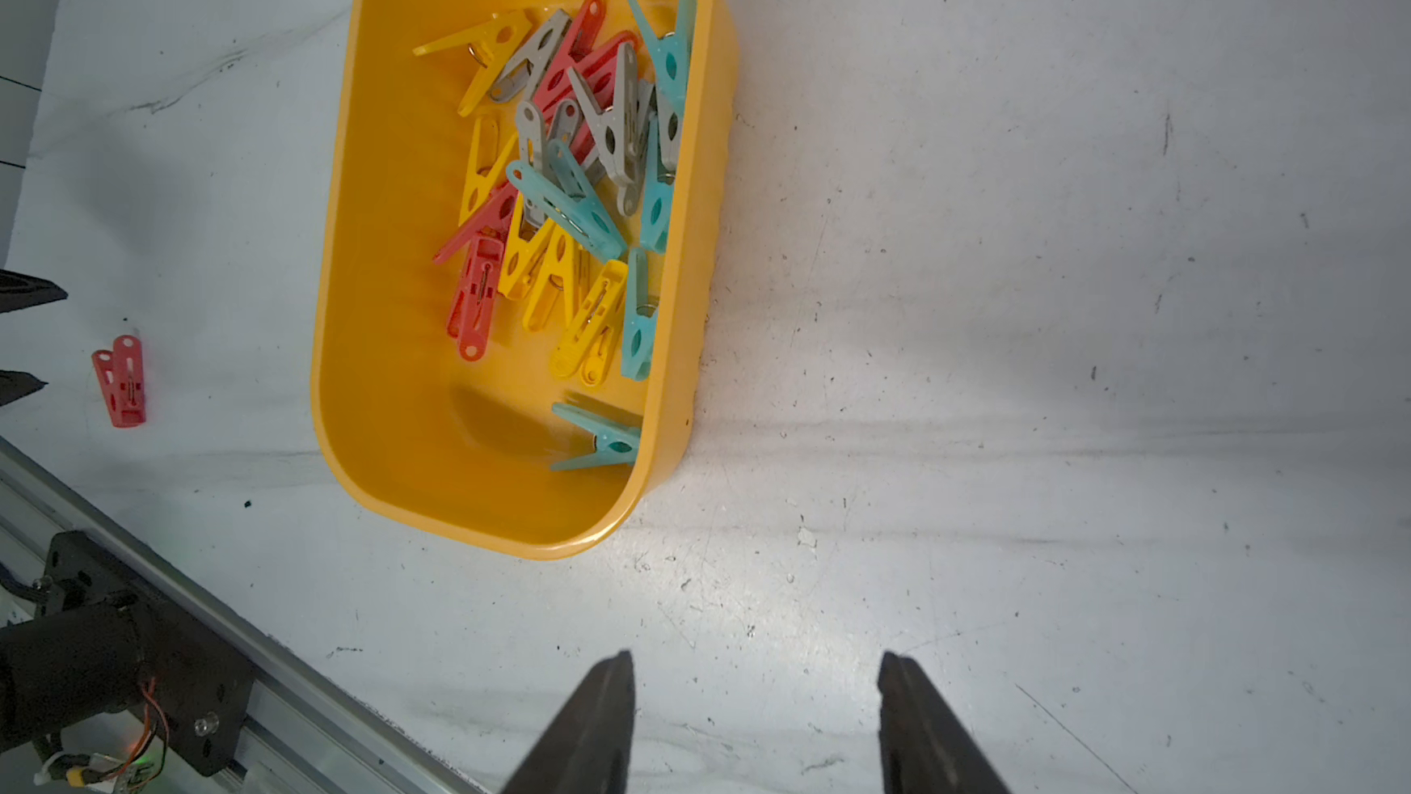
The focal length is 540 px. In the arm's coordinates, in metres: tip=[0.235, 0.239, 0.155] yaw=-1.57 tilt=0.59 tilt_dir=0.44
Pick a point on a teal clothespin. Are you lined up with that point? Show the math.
Teal clothespin: at (633, 343)
Where the gripper would land: (853, 528)
Offset right in the image ≈ -0.098 m
Offset up in the image ≈ 0.074 m
Image right, in the arm's axes = (cos(yaw), sin(yaw)) = (cos(-1.57), sin(-1.57)) = (0.001, -1.000)
Image up, in the arm's axes = (-sin(yaw), cos(yaw)) = (1.000, 0.001)
Move = offset right · image right + offset up · image up = -0.098 · (0.001, -1.000) + 0.074 · (1.000, 0.001) = (0.074, 0.098) m
Target = tip + move = (0.235, 0.239) + (0.074, 0.098) = (0.309, 0.337) m
Length of the move = √(0.074² + 0.098²) = 0.123 m
Lined up (within 0.02 m)? 0.123 ≥ 0.02, so no
